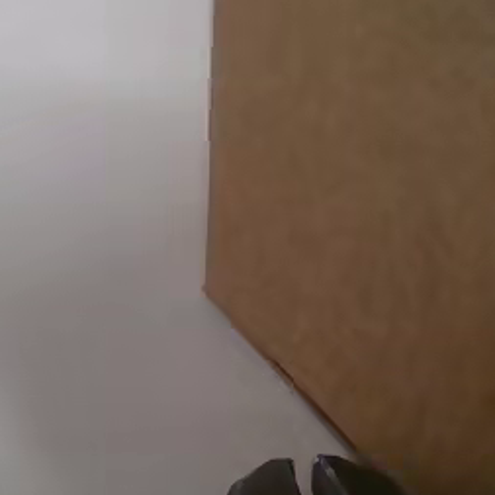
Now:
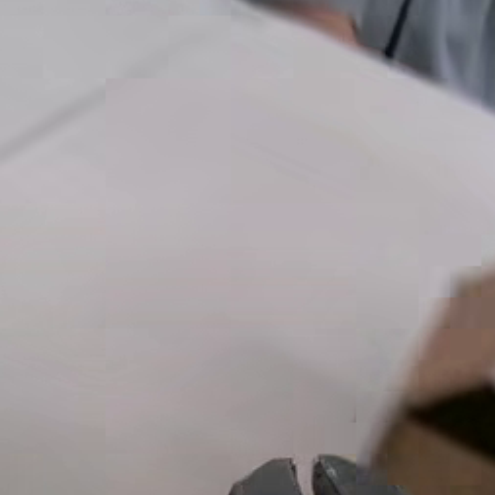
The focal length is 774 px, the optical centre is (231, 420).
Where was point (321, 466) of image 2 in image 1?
on the gripper
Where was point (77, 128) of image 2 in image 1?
out of view
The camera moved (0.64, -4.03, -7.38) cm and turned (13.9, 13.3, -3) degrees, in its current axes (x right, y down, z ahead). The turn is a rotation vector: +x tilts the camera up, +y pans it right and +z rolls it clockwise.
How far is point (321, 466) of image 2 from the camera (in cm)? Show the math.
Same point in image 1: it moves with the camera, so can't triangulate
Depth ≈ 9.1 cm
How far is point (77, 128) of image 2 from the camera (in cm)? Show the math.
Same point in image 1: out of view, so can't triangulate
Depth ≈ 40.7 cm
